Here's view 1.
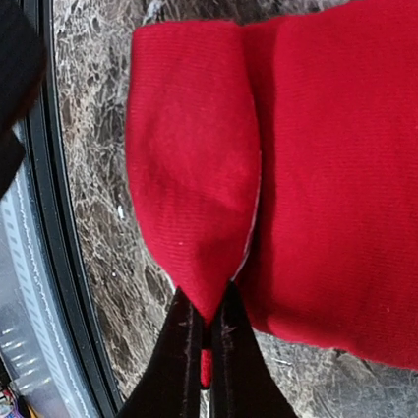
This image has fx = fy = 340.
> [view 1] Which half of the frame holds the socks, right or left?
right
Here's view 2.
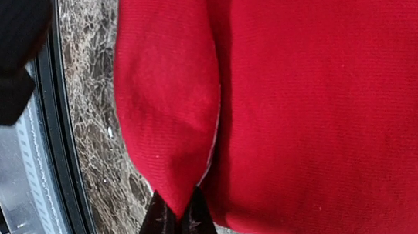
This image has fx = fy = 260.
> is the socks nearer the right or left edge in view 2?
right
